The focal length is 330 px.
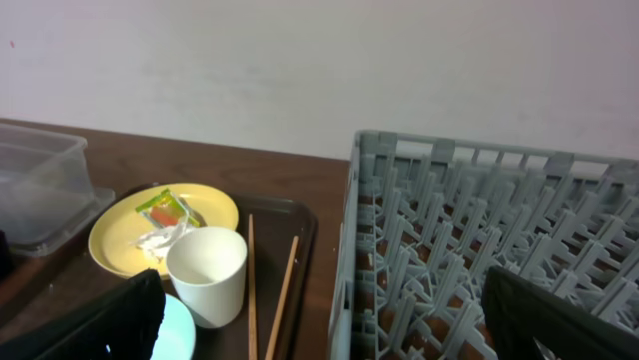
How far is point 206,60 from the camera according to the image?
59.4 cm

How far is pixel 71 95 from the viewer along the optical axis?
66.9 centimetres

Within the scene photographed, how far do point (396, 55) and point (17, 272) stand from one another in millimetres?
606

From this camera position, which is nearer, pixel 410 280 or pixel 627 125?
pixel 410 280

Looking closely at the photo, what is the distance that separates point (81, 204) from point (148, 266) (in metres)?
0.175

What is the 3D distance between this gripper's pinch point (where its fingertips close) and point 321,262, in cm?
33.8

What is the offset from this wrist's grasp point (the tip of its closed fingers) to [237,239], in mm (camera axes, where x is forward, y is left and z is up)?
(241, 82, -28)

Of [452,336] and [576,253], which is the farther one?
[576,253]

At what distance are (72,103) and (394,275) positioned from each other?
28.98 inches

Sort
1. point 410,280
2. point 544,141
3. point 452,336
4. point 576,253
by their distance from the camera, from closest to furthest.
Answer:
point 452,336 → point 410,280 → point 576,253 → point 544,141

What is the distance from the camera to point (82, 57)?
623 millimetres

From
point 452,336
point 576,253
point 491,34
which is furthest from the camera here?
point 491,34

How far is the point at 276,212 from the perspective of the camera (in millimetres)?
500

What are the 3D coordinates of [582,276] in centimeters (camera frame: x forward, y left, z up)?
(40.1, -33.3, -12.2)

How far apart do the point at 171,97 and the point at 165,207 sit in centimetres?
28.0

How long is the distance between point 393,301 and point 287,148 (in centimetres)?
39.4

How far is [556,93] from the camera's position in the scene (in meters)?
0.540

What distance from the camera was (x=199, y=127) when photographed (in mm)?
667

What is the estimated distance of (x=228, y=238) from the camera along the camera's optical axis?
0.342 m

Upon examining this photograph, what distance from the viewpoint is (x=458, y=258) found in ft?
1.035

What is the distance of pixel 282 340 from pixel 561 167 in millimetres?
509

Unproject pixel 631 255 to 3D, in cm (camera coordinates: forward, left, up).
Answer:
(43.9, -43.1, -10.5)

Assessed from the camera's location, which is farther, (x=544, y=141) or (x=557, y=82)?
(x=544, y=141)

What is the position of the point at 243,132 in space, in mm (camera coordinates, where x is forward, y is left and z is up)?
(660, 149, 94)

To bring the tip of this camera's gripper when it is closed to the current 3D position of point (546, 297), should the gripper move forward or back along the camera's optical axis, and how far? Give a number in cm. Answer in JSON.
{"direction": "back", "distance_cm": 2.3}

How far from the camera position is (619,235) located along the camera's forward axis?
475 mm

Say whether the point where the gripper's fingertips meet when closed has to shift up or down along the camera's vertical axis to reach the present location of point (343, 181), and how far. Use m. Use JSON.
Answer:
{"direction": "up", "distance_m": 0.030}
